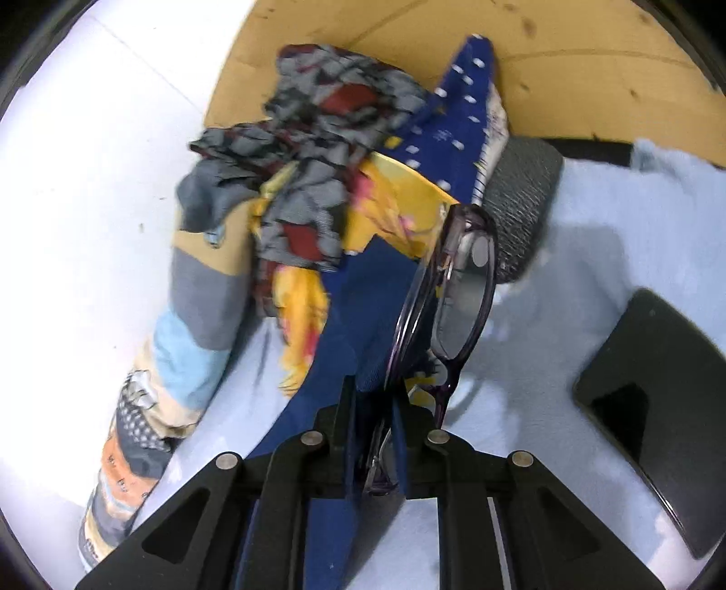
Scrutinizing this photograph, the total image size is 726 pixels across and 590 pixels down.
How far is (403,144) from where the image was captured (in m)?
0.195

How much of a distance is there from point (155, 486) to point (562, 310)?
2.348ft

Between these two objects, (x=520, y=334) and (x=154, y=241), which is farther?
(x=154, y=241)

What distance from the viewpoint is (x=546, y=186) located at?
16.2 centimetres

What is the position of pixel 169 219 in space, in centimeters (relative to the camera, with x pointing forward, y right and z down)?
(73.6, -66.1, -31.2)

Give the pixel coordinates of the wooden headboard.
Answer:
[567,68]

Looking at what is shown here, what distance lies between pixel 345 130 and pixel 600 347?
9.91 inches

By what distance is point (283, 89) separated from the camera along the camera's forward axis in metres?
0.242

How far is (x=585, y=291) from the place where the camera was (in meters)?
0.134

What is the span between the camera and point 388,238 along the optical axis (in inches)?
6.56

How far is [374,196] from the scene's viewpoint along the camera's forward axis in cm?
17.9

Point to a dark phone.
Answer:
[658, 395]

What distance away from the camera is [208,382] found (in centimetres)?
38.8

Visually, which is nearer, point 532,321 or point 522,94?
point 532,321

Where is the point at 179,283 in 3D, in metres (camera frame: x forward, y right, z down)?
(0.350, -0.278, -0.043)

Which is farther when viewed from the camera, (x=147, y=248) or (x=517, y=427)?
(x=147, y=248)

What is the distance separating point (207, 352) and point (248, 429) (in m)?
0.154

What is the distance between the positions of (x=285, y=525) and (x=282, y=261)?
7.43 inches

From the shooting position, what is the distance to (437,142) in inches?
7.34
